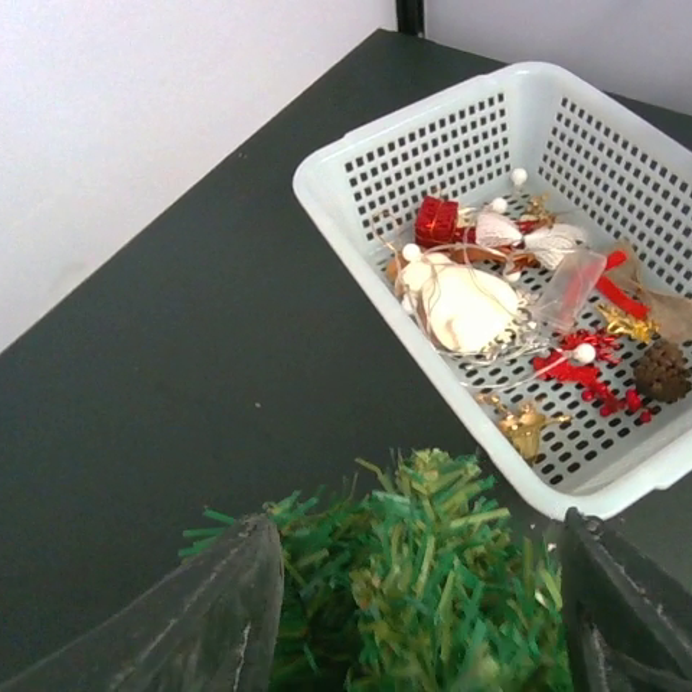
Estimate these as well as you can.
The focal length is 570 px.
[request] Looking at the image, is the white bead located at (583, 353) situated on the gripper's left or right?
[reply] right
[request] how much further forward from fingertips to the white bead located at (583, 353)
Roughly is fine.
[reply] 32 centimeters
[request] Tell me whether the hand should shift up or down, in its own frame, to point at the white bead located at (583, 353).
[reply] down
